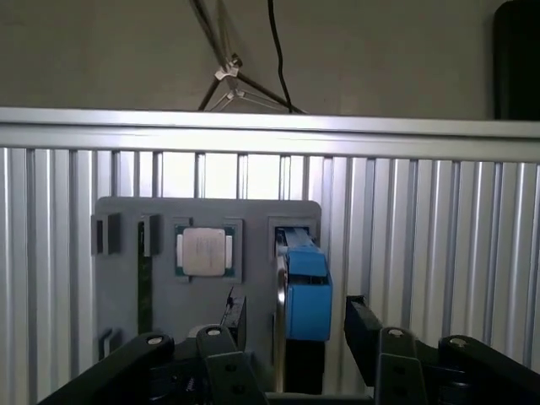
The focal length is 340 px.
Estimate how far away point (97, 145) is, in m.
0.305
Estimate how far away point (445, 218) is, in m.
0.312
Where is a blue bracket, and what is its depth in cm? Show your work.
Location: (310, 280)
Edge pixels: (289, 285), (331, 282)
Span in the image = sqrt((331 - 289)^2 + (285 - 282)^2) = 42 px
Actual span ≈ 2.0 cm
Distance = focal length * actual span / span in the image = 340 * 2.0 / 42 = 16.2 cm
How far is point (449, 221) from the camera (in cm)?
31.4
